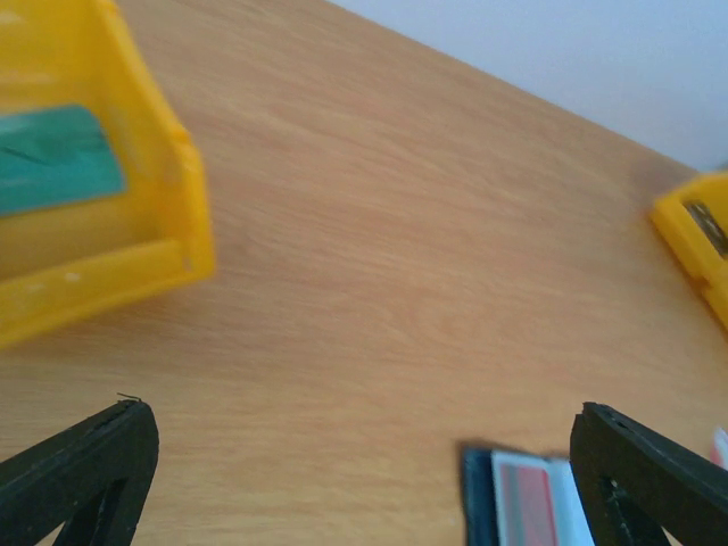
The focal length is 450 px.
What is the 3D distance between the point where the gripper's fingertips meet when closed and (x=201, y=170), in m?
0.173

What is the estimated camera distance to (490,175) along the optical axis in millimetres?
476

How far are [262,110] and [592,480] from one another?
35.1 centimetres

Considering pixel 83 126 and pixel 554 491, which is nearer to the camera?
pixel 83 126

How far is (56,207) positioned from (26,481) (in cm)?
24.1

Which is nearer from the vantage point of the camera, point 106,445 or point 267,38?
point 106,445

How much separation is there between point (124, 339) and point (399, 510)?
0.625 feet

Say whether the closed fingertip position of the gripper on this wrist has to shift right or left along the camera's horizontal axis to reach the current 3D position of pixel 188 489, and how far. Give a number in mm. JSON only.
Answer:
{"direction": "left", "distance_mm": 89}

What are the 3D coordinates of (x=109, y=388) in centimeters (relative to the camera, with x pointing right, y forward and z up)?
(-13.0, 23.0, -6.2)

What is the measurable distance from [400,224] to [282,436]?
0.652 feet

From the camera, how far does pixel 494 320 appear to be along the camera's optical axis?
38.2cm

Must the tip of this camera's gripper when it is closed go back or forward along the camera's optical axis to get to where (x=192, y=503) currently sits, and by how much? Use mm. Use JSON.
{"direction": "forward", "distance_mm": 129}

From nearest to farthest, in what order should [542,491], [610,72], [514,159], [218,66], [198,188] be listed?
1. [198,188]
2. [542,491]
3. [218,66]
4. [514,159]
5. [610,72]

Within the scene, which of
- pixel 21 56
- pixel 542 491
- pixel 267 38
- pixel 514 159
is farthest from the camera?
pixel 514 159

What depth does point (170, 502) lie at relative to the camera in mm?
220

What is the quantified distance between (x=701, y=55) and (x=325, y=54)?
0.499 metres

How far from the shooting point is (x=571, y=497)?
319mm

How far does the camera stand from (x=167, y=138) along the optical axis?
22.2 cm

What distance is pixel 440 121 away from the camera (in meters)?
0.477

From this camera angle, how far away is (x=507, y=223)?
0.452 meters

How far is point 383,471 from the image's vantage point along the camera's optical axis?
10.92 inches

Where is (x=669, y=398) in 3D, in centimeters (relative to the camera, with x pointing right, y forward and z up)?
(31.4, 44.8, -13.1)

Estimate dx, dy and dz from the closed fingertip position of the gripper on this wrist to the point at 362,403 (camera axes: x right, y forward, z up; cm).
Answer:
(0.1, 19.6, -5.4)

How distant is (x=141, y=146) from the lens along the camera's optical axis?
9.93 inches

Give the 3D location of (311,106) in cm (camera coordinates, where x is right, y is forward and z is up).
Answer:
(-4.4, 39.4, 14.5)

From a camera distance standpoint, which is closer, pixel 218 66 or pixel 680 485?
pixel 680 485

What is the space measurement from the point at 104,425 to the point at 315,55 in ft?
1.385
